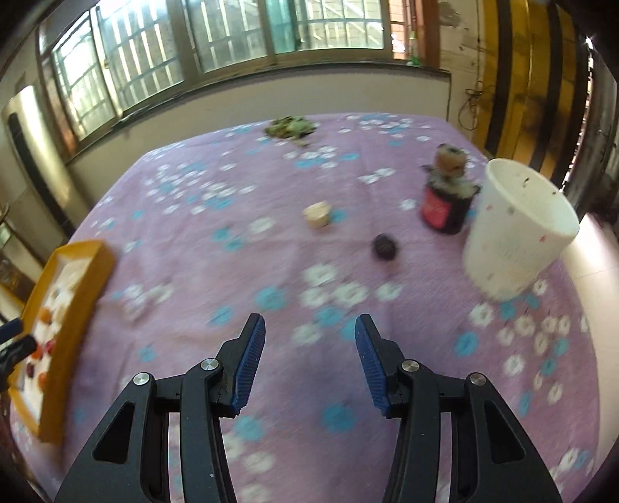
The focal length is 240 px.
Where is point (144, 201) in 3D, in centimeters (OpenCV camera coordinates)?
(-31.7, -11.0, 37.3)

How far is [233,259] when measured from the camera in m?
0.245

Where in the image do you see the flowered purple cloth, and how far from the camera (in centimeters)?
(232, 201), 31.8 centimeters

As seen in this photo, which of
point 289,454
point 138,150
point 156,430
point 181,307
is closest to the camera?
point 156,430

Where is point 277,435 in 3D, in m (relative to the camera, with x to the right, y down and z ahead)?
(-0.021, 0.125, 0.134)

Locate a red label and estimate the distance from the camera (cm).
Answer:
(445, 205), 21.0 cm

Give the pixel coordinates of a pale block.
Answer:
[317,216]

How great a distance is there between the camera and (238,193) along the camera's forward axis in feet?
1.078

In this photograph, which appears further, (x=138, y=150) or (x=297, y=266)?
(x=138, y=150)

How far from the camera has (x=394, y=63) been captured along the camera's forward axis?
0.812 metres

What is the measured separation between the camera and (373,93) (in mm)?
946

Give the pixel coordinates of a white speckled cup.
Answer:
(515, 228)

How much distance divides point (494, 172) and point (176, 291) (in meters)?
0.326

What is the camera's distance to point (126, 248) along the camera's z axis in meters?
0.291

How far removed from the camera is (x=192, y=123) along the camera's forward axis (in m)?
1.068

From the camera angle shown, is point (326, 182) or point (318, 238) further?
point (326, 182)

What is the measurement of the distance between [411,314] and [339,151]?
1.004 feet

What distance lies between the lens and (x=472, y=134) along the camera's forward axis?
1.003m

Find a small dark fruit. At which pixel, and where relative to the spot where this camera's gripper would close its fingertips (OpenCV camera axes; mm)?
(384, 247), offset (70, -46, 83)

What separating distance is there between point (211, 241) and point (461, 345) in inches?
11.09

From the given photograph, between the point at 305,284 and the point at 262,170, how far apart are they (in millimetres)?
237
